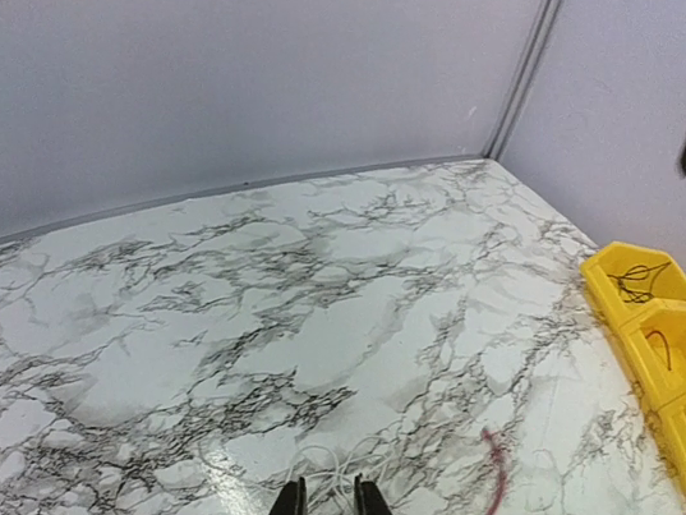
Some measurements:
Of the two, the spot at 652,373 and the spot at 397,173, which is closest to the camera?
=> The spot at 652,373.
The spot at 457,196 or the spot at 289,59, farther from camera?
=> The spot at 457,196.
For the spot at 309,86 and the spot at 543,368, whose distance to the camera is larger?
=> The spot at 309,86.
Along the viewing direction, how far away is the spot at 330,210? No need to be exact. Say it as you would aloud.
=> Five hundred sixty-nine millimetres.
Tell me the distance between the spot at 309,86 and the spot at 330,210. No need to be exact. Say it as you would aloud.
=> One hundred seventy-two millimetres.
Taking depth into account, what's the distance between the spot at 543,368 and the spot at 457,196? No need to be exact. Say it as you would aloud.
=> Three hundred thirty-two millimetres.
